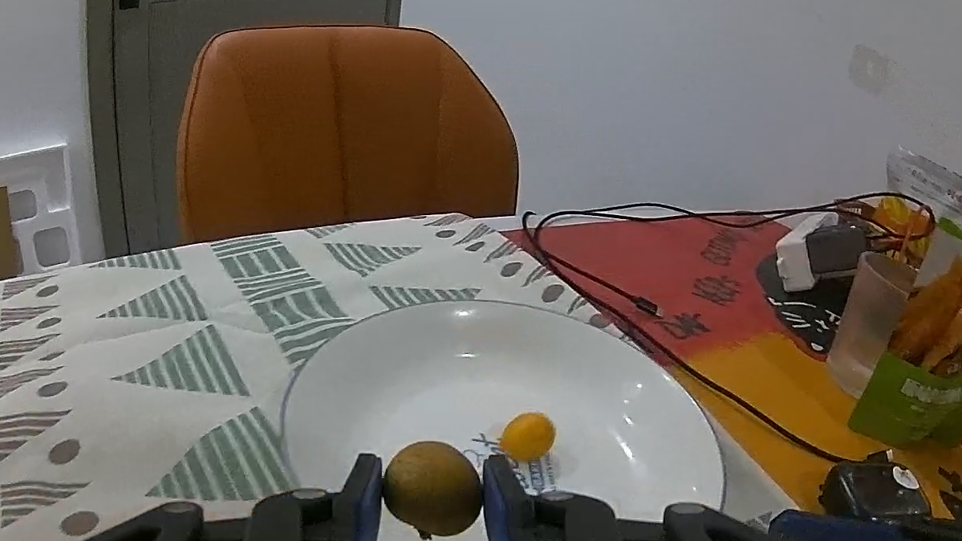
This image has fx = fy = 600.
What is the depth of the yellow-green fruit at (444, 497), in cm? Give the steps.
True size ≈ 2.3 cm
Edges: (394, 458), (474, 520)
Apparent size = √((474 − 394)² + (520 − 458)²) = 101 px
Distance = focal length × true size / apparent size = 600 × 2.3 / 101 = 13.7 cm
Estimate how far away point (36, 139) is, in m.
1.240
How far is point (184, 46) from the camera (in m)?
1.328
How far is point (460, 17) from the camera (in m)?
1.332
